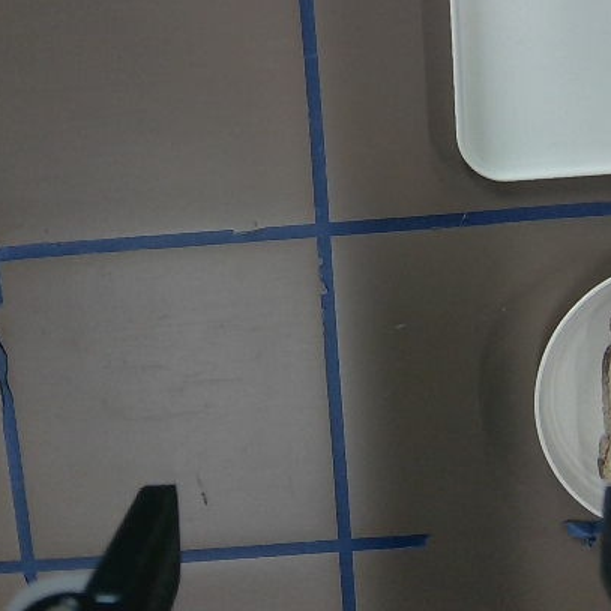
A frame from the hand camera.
lateral offset of the plate at column 569, row 416 from the gripper fingers, in mm? No need to be exact.
Answer:
161 right
How far forward, along the gripper's axis, is the plate at column 569, row 416 from the tips of the jaws, in mm? No need to be exact. Digits only.
Answer:
339
